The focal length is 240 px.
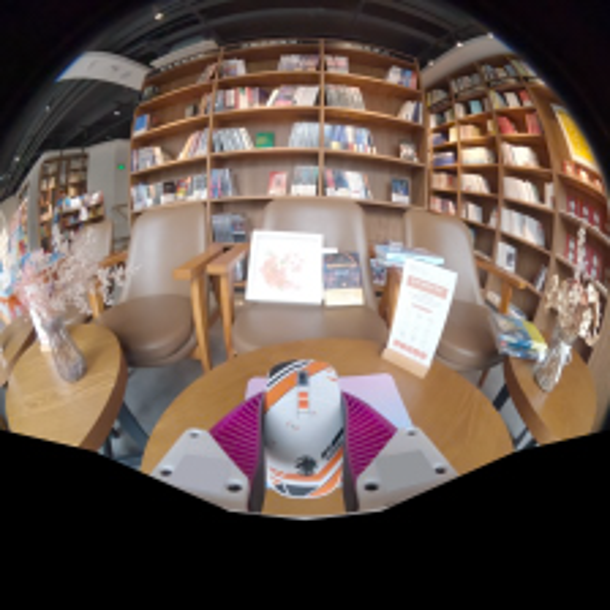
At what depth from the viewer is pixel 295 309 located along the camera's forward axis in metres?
0.869

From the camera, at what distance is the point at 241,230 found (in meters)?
1.757

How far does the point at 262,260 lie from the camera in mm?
916

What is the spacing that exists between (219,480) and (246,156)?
6.789 feet

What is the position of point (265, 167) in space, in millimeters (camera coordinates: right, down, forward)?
(-337, -1158, 1768)

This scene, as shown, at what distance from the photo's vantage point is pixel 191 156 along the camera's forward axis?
1.463 m

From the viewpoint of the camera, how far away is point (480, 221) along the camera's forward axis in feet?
6.938

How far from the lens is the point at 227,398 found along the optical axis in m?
0.362

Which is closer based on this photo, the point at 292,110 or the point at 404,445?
the point at 404,445

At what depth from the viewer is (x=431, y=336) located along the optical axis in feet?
1.292

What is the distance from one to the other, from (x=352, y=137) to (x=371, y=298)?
132.5 cm

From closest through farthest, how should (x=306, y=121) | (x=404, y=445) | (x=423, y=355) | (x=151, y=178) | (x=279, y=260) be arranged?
(x=404, y=445) < (x=423, y=355) < (x=279, y=260) < (x=306, y=121) < (x=151, y=178)

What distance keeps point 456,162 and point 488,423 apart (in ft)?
10.985

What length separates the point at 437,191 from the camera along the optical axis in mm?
2969

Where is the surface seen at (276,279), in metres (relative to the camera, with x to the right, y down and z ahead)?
(-0.111, -0.096, 0.910)

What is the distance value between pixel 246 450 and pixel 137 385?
129.1cm

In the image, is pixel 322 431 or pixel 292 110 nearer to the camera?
pixel 322 431

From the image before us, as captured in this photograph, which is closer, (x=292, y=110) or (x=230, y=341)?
(x=230, y=341)

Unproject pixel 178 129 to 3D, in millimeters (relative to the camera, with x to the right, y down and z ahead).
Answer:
(-1097, -1511, 1393)

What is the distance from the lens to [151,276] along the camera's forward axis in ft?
3.091

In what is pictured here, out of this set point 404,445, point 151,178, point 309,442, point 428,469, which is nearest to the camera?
point 428,469

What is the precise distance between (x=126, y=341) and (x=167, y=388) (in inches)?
19.63

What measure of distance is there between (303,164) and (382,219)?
86.3 cm
